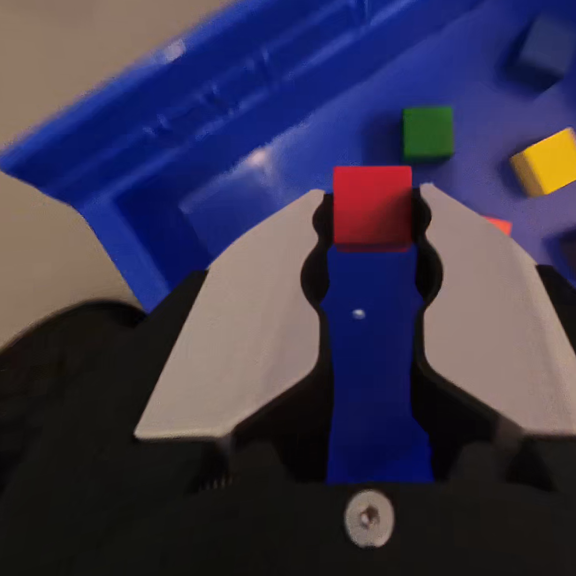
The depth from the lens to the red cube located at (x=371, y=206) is 12.9 cm.
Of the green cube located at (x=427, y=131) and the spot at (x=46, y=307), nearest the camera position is the green cube located at (x=427, y=131).
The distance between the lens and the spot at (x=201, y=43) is 14.0 cm.
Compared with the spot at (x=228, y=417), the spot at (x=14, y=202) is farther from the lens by 19.8 cm.
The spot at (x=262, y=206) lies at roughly 24.2 cm from the camera.
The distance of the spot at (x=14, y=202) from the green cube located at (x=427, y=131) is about 23.0 cm.
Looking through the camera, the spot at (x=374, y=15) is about 16.8 cm away.
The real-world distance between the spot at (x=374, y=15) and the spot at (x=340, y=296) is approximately 14.2 cm.
